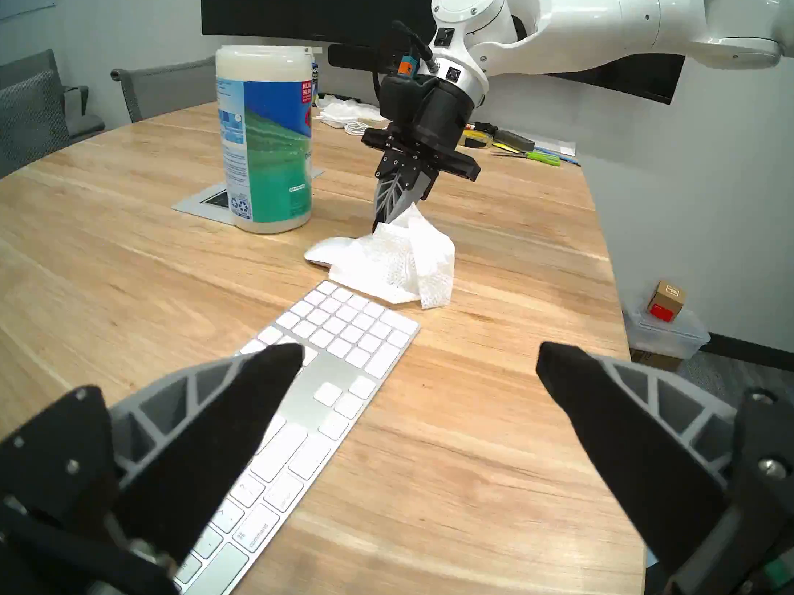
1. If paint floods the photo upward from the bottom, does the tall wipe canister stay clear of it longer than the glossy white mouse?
Yes
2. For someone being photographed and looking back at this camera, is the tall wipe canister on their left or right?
Right
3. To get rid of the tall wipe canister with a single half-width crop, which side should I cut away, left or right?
Left
